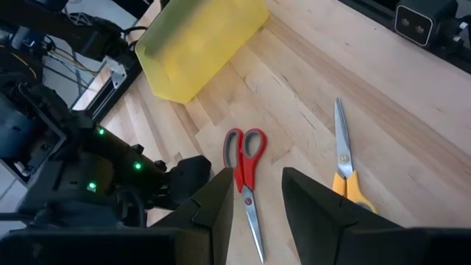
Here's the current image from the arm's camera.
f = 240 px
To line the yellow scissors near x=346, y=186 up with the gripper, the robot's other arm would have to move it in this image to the left.
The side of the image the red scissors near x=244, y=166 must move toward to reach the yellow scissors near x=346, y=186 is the right.
